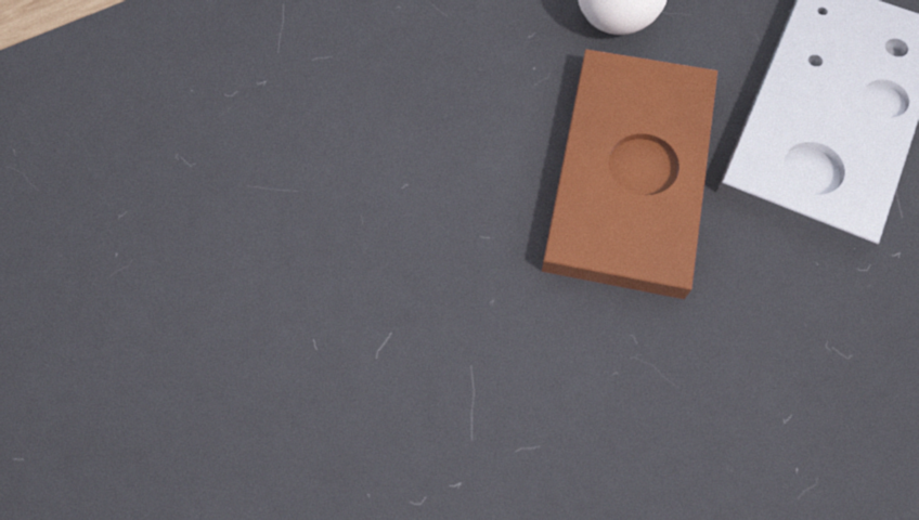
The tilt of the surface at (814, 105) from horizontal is 0°.
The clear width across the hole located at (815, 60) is 7 mm.
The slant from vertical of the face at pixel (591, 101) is 90°.
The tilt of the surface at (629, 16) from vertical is 11°.
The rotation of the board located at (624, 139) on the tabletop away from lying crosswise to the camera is 77°.
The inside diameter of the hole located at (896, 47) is 10 mm.
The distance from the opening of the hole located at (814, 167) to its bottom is 5 mm.
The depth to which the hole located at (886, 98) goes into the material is 3 mm.
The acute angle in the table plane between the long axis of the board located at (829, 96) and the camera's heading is 31°.
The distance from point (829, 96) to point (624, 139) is 92 mm.
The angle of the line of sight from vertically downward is 22°.
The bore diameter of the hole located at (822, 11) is 5 mm.
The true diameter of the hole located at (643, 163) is 29 mm.
